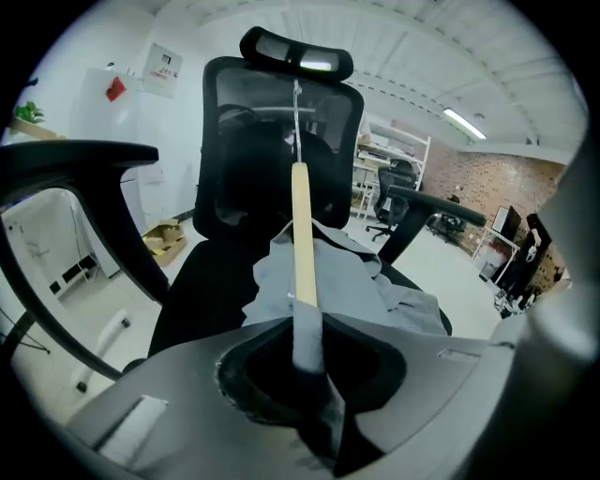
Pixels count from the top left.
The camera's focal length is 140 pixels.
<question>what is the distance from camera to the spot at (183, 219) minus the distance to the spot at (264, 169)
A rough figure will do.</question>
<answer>4 feet</answer>
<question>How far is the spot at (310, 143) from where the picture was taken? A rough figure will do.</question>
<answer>1 foot</answer>
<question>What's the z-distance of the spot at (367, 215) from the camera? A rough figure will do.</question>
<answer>9 feet</answer>
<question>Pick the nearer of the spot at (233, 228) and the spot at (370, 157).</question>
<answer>the spot at (233, 228)</answer>
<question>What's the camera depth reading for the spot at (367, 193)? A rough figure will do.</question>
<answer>8 feet</answer>
